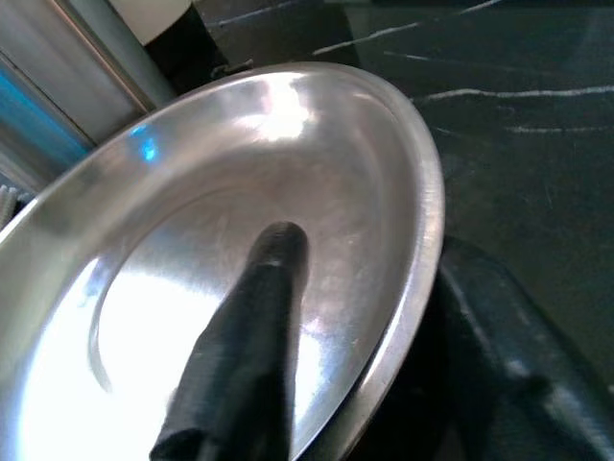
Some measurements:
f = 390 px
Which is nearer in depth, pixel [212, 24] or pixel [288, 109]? pixel [288, 109]
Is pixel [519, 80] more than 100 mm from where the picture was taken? Yes
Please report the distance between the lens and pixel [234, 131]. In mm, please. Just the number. 198
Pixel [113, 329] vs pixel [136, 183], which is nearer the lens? pixel [113, 329]
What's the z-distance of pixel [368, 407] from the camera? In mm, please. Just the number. 70
